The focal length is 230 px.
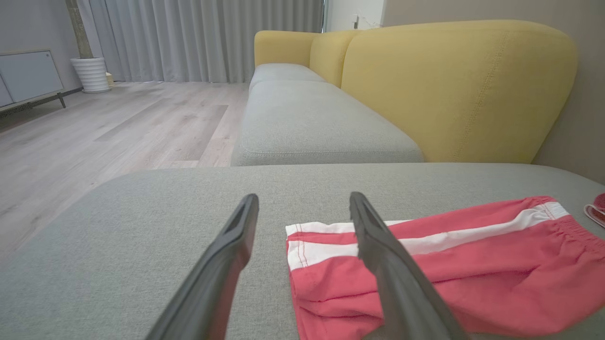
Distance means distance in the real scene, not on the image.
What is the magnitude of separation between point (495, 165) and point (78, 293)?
2.418 ft

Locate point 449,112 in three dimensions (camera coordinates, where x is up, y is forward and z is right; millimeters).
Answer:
(188, 633, 408)

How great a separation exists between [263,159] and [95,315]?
44.5cm

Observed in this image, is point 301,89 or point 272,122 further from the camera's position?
point 301,89

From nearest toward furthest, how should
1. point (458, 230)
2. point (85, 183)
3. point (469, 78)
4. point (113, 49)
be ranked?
point (458, 230)
point (469, 78)
point (85, 183)
point (113, 49)

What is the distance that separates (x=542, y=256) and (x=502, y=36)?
56.4 centimetres

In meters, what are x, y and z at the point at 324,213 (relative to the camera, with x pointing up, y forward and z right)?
(-0.046, 0.318, 0.031)

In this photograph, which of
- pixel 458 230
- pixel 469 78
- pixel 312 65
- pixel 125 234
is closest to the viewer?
pixel 458 230

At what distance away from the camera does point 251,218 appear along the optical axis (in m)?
0.091

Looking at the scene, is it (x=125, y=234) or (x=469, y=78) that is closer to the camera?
(x=125, y=234)

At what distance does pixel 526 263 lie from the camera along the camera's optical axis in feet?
0.692

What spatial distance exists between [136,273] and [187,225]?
7.7cm

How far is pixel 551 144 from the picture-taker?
636 millimetres

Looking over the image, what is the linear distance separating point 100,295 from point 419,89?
89.3 centimetres

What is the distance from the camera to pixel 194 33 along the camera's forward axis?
3.087 meters

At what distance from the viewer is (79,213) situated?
1.057ft

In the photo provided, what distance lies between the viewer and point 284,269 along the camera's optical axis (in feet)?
0.786

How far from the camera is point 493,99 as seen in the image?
1.806ft

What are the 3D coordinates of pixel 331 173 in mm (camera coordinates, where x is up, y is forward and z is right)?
(12, 429, 54)

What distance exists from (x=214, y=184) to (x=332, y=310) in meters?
0.281

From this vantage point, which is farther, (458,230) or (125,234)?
(125,234)

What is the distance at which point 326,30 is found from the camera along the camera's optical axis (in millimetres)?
2965

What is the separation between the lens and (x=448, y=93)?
630 mm
